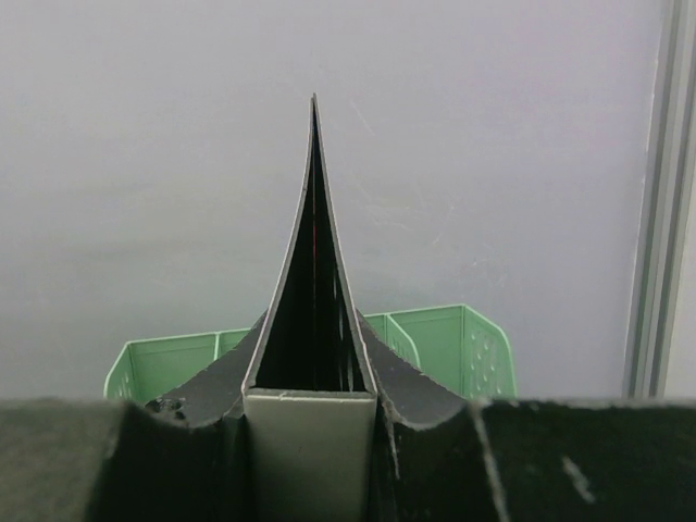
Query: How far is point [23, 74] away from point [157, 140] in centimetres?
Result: about 12.6 centimeters
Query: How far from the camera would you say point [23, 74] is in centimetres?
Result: about 39.6 centimeters
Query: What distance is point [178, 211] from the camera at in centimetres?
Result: about 44.8 centimeters
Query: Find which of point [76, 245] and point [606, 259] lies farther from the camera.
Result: point [606, 259]
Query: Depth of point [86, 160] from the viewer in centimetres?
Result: about 42.2 centimeters
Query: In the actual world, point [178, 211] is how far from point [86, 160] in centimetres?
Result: about 9.5 centimeters
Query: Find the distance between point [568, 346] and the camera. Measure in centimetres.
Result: about 56.4 centimeters
